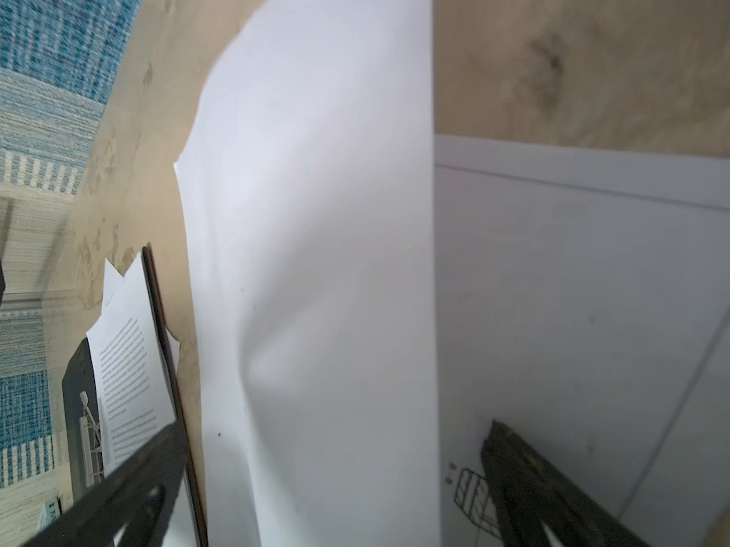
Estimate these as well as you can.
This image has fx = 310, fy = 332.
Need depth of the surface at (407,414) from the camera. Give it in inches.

4.7 inches

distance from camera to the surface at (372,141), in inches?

4.8 inches

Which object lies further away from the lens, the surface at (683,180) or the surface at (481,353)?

The surface at (481,353)

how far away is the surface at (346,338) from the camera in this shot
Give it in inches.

5.3 inches

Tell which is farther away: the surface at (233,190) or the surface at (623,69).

The surface at (233,190)

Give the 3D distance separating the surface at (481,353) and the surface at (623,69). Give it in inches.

3.1 inches

